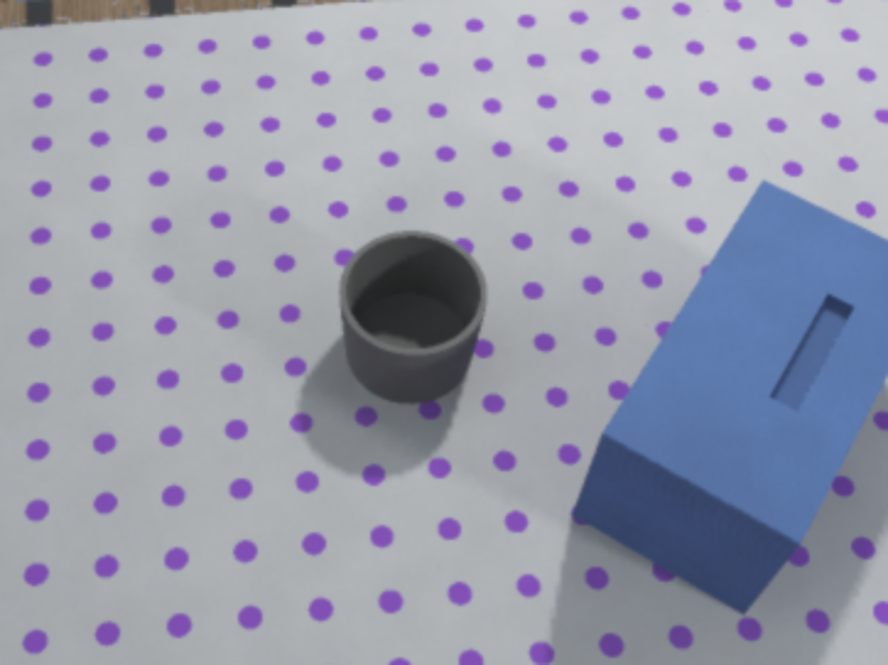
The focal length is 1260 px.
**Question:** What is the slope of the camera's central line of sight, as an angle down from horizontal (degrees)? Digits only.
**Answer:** 58

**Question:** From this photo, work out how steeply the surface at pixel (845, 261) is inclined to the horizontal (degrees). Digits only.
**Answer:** 0

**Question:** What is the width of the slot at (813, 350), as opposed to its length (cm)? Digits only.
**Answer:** 1.0

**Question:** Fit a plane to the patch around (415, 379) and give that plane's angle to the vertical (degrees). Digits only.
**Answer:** 3

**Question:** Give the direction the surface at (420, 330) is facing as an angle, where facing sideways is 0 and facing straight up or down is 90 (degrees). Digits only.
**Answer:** 90

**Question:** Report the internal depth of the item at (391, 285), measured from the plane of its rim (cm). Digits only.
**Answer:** 3.7

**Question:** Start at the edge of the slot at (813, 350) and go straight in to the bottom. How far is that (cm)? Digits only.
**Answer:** 0.5

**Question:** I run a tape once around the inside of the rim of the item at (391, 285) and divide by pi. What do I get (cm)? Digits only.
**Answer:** 5.1

